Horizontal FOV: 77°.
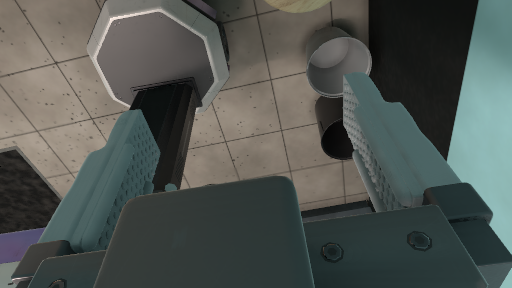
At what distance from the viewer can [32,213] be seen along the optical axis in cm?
199.8

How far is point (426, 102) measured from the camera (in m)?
0.961

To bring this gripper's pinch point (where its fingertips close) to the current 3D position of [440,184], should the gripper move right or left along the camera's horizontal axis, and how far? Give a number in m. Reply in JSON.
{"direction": "right", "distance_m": 0.055}

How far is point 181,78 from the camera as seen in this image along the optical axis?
1207 millimetres

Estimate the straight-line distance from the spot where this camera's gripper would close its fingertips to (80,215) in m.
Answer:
0.083

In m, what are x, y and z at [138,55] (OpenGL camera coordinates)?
(-0.418, 0.315, -1.146)

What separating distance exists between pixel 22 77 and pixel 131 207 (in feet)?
5.756

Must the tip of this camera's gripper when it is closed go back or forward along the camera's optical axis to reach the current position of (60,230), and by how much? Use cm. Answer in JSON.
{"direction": "back", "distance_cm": 6.0}

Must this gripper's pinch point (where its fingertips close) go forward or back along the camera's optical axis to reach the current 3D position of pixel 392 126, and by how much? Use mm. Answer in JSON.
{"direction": "back", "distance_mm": 48}

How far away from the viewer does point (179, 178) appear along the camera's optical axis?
2.919ft

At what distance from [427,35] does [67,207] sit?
38.76 inches

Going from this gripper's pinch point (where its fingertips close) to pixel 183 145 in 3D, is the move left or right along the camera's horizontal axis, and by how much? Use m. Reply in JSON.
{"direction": "left", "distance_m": 0.215}

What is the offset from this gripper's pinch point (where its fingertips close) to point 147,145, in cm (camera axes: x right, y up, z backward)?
(-4.6, -1.4, 0.4)

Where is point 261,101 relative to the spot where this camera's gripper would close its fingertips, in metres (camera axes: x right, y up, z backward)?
(0.032, 0.194, -1.413)

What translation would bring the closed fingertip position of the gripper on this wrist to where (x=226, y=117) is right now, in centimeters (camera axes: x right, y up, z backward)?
(-14.3, 12.0, -146.2)

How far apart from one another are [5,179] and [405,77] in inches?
82.52

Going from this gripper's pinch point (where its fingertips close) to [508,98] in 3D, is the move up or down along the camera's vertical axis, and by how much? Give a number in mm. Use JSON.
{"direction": "up", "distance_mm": 73}

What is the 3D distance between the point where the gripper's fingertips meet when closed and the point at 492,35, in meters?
0.683

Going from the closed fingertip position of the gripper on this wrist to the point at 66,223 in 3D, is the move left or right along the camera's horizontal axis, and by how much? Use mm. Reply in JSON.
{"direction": "left", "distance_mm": 53}

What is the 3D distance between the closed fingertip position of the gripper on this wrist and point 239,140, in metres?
1.557
